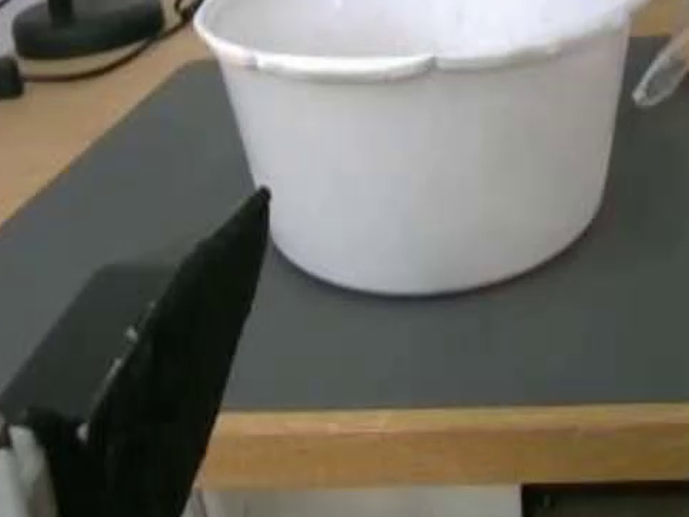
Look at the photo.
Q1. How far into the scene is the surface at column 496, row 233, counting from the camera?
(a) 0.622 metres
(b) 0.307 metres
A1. b

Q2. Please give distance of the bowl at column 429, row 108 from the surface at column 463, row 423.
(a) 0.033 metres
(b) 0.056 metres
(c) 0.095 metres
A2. c

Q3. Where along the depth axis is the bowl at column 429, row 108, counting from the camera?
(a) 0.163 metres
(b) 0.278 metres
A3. b

